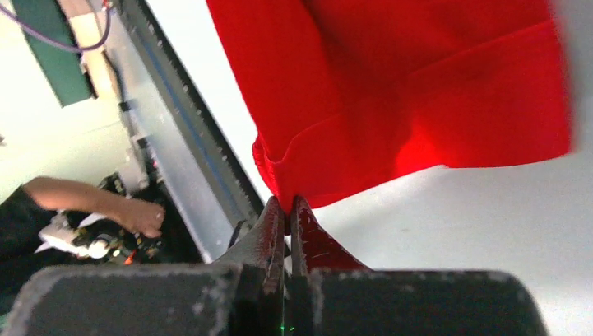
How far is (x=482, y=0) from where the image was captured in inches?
4.16

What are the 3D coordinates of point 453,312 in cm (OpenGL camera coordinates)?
(1.4, -1.3, -3.2)

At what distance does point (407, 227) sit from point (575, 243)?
0.08 meters

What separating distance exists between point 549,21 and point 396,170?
7.2 cm

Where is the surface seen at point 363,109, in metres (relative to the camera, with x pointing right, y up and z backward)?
(0.025, 0.022, -0.136)

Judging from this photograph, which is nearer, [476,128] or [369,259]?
[476,128]

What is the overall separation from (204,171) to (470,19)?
43.7 cm

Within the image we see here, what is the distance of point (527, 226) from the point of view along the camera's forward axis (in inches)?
5.20

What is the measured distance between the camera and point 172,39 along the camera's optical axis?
40.5 cm

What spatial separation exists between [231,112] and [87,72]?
32.86 inches

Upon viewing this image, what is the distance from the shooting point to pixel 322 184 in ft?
0.46

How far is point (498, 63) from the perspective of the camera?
0.11m

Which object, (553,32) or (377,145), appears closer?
(553,32)

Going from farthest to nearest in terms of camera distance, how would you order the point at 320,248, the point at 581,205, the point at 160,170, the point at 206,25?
the point at 160,170
the point at 206,25
the point at 581,205
the point at 320,248

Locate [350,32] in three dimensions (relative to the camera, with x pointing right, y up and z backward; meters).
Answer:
(0.020, 0.050, -0.129)

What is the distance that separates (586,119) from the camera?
0.10m

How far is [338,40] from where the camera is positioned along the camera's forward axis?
0.436ft

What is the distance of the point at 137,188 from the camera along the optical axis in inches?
46.43

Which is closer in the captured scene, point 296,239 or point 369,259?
point 296,239

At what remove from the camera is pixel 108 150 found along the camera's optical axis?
5.642 ft

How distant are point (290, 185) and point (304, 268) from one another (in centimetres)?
5.7

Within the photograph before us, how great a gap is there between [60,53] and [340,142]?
3.215ft

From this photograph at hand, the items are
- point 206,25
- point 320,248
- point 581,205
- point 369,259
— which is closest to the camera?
point 320,248
